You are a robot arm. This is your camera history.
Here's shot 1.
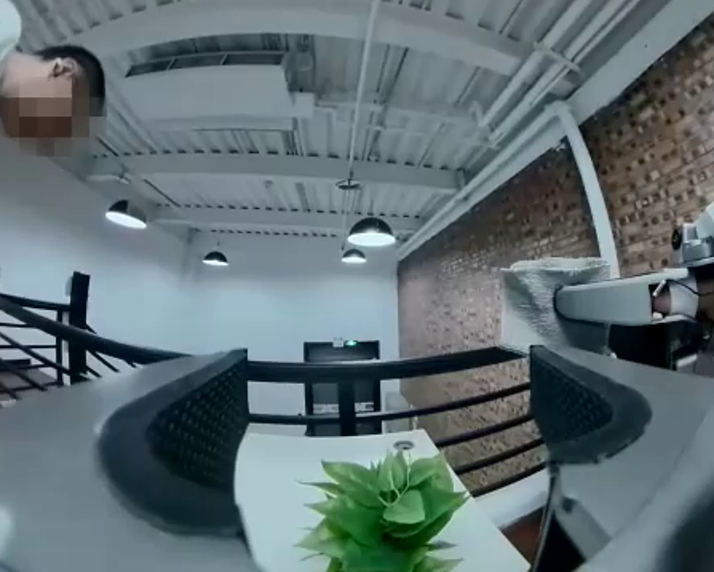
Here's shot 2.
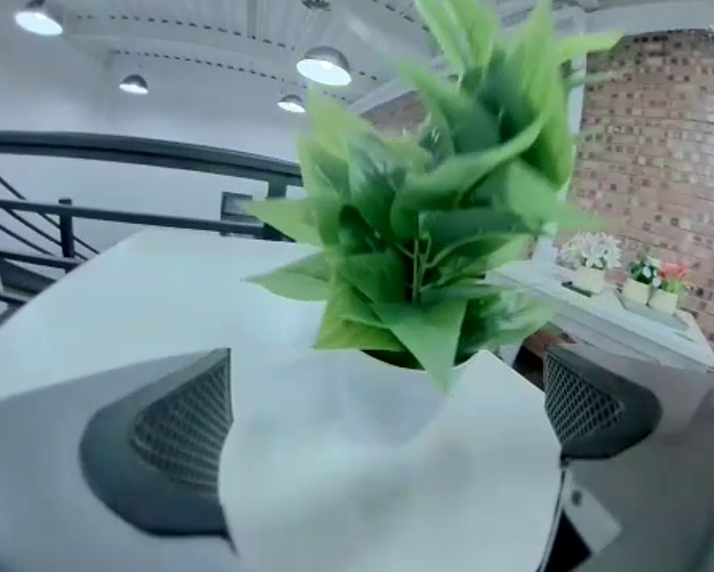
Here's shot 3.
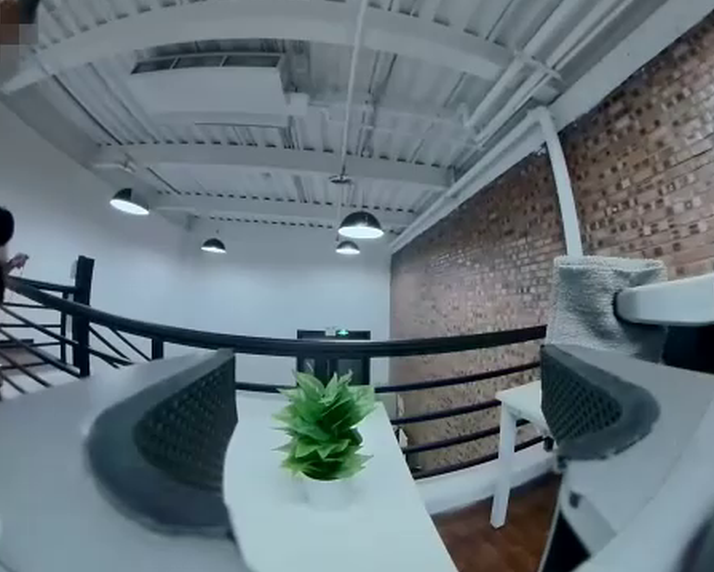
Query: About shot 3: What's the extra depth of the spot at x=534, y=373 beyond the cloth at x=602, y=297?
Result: Around 153 centimeters
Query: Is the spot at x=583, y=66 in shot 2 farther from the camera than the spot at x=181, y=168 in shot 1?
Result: Nope
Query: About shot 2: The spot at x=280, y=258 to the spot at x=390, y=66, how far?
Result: Around 386 centimeters
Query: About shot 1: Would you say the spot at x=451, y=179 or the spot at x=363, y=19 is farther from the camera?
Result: The spot at x=451, y=179
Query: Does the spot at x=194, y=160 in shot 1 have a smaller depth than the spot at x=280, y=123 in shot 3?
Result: Nope
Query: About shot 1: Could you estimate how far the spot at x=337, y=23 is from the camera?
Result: Around 86 centimeters
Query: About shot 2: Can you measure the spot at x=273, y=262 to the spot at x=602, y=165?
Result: Around 173 centimeters
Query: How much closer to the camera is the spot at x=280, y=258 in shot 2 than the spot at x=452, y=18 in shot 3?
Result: 34 centimeters
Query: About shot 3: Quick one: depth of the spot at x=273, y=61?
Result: Around 127 centimeters
